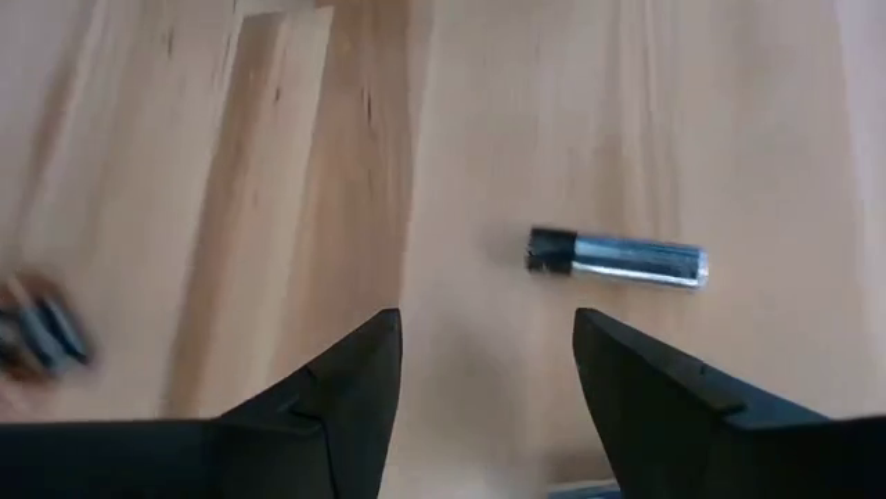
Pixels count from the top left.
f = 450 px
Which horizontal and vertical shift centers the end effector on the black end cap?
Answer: right by 0.019 metres / up by 0.008 metres
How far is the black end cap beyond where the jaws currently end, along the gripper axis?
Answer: approx. 0.029 metres
